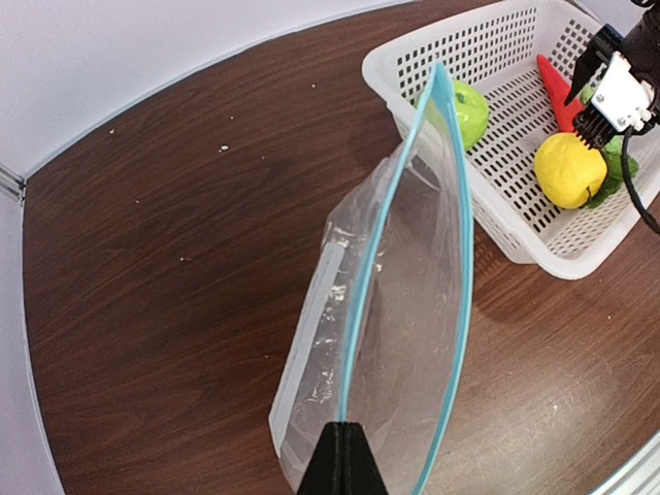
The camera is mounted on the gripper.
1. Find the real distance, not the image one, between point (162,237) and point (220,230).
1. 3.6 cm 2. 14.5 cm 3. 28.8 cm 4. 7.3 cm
4
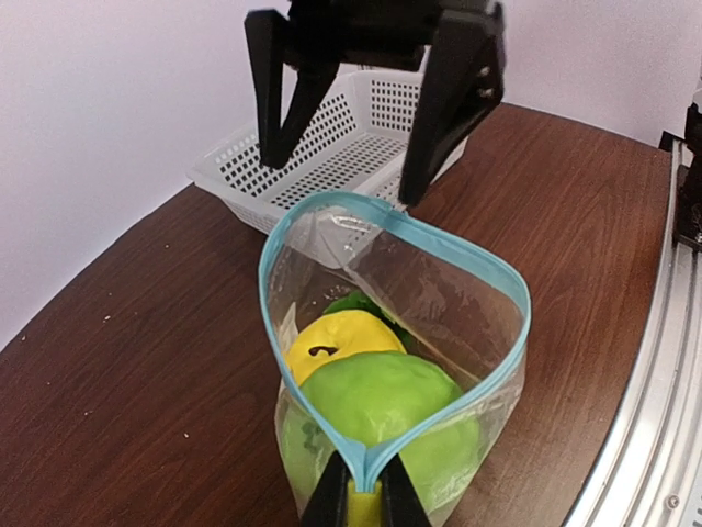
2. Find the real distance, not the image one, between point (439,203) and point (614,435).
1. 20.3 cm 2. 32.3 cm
2
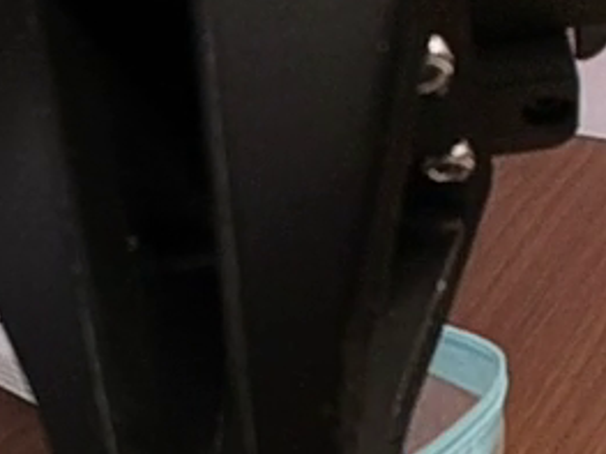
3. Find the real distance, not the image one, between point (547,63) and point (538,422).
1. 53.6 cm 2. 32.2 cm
2
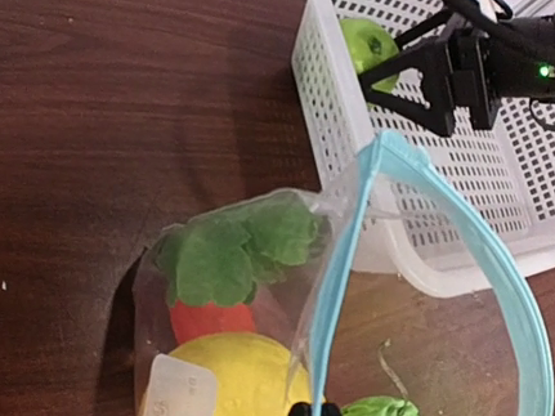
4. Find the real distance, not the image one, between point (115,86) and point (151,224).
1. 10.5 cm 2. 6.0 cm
1
